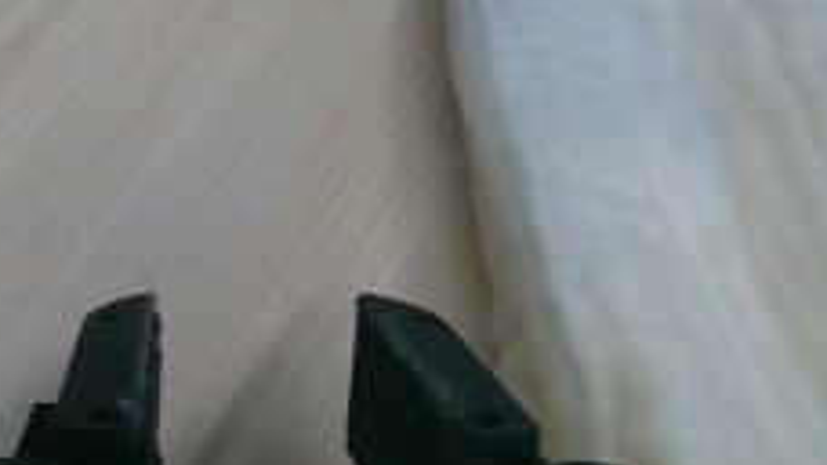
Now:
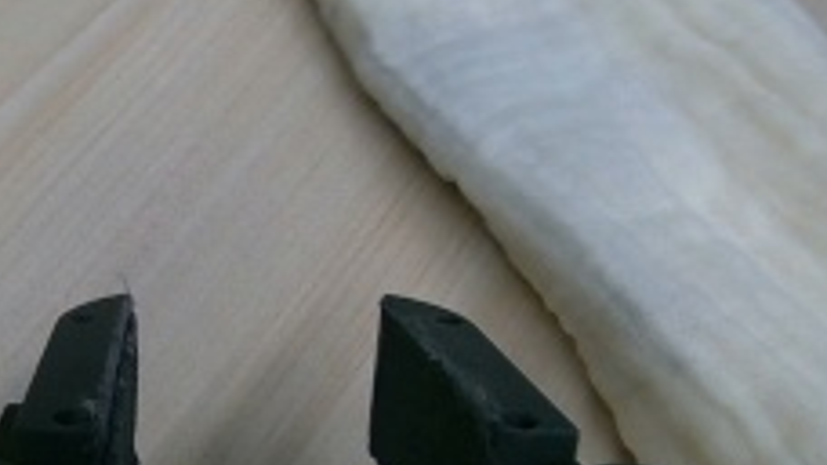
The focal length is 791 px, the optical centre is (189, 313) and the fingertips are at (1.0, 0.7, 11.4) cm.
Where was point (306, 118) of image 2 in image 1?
[232, 97]
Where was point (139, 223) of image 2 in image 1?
[63, 213]
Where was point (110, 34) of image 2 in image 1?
[30, 21]
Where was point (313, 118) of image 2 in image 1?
[240, 96]
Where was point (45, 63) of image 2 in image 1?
out of view
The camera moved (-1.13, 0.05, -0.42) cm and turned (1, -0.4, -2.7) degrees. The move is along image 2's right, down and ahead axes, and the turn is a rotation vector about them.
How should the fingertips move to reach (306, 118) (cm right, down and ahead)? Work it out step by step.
In image 1: (232, 97)
Lens distortion: small
Without the rotation = (232, 97) rotated by (-1, 0.4, 2.7) degrees = (247, 114)
Parallax in x = 247 - 306 = -59 px
Pixels from centre = 247 - 189 = 58 px
Depth = (focal length * move right - pixels from centre * move ahead) / parallax = (791 * (-1.13) - 58 * (-0.42)) / (-59) = (-893.83 - (-24.36)) / (-59) = -869.47 / (-59) = 14.7 cm
Right of the camera = (x - centre x) * depth / focal length = (306 - 189) * 14.7 / 791 = 2.2 cm
Down from the camera = (y - centre y) * depth / focal length = (118 - 313) * 14.7 / 791 = -3.6 cm
From the fingertips = (right, down, depth) - fingertips = (2.2, -3.6, 14.7) - (1.0, 0.7, 11.4) = (1.2, -4.3, 3.3) cm
Between the fingers? no
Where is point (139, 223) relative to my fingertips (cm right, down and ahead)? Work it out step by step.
In image 1: (63, 213)
Lens distortion: small
Without the rotation = (63, 213) rotated by (-1, 0.4, 2.7) degrees = (73, 221)
Parallax in x = 73 - 139 = -66 px
Pixels from centre = 73 - 189 = -116 px
Depth = (focal length * move right - pixels from centre * move ahead) / parallax = (791 * (-1.13) - (-116) * (-0.42)) / (-66) = (-893.83 - 48.72) / (-66) = -942.55 / (-66) = 14.3 cm
Right of the camera = (x - centre x) * depth / focal length = (139 - 189) * 14.3 / 791 = -0.9 cm
Down from the camera = (y - centre y) * depth / focal length = (223 - 313) * 14.3 / 791 = -1.6 cm
From the fingertips = (right, down, depth) - fingertips = (-0.9, -1.6, 14.3) - (1.0, 0.7, 11.4) = (-1.9, -2.3, 2.9) cm
Between the fingers? no
